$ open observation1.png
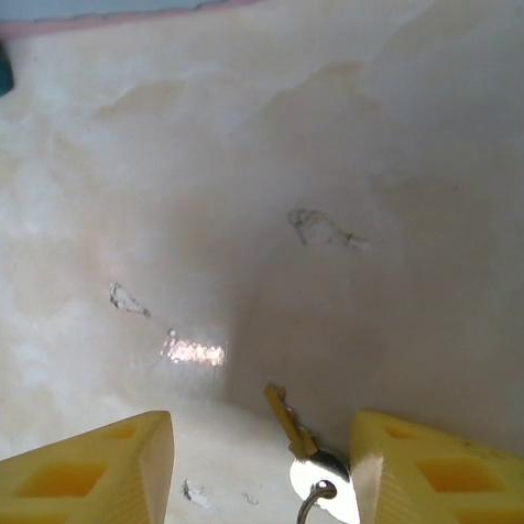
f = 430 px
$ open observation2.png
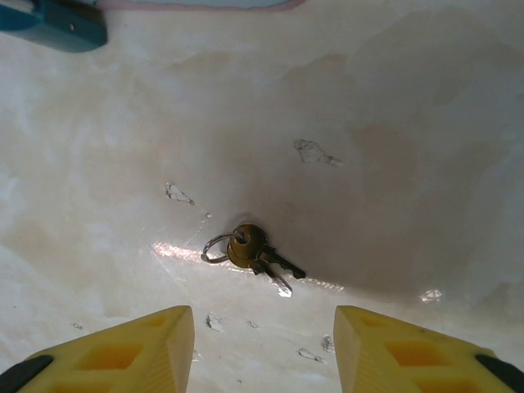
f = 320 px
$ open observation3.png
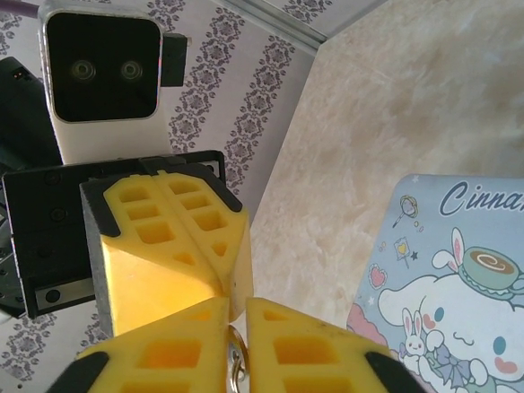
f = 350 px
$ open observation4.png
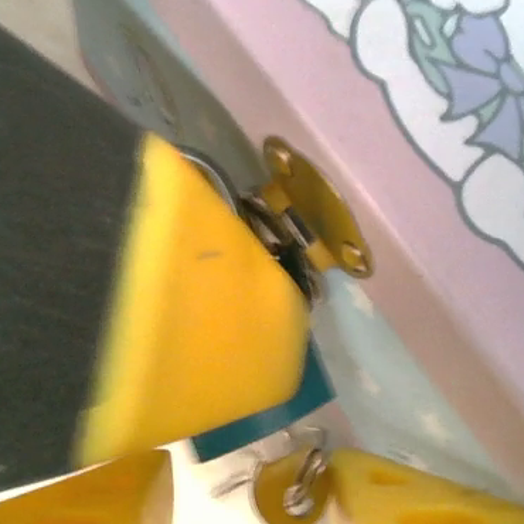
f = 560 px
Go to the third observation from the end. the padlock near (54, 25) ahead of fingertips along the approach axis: 37 millimetres
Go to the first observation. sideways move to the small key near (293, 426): right by 7 millimetres
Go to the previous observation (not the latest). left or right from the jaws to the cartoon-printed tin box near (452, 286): right
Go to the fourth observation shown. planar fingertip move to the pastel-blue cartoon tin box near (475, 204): right by 27 millimetres and up by 49 millimetres
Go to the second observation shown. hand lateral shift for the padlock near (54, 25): left by 61 millimetres
